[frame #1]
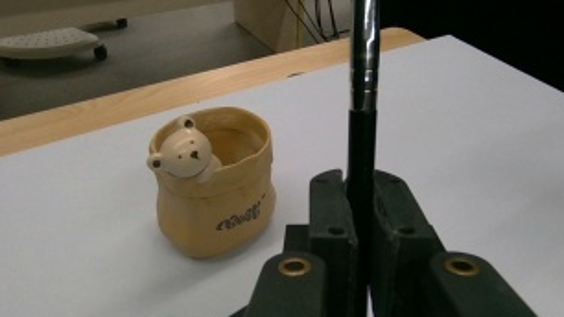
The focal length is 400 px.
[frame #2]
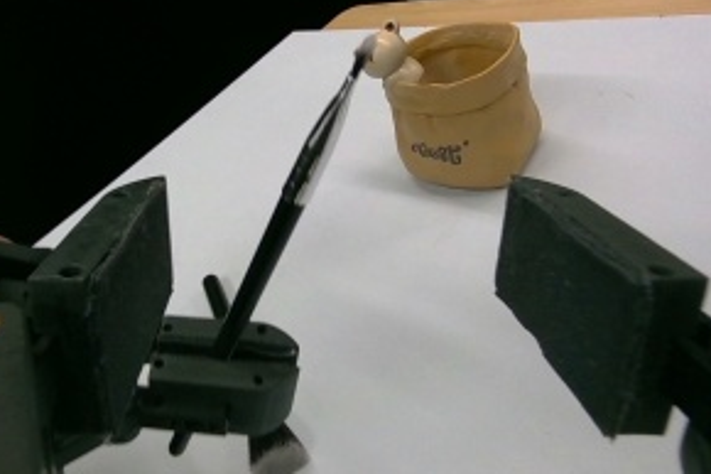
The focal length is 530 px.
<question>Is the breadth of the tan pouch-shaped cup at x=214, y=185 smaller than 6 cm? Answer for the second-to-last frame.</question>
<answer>no</answer>
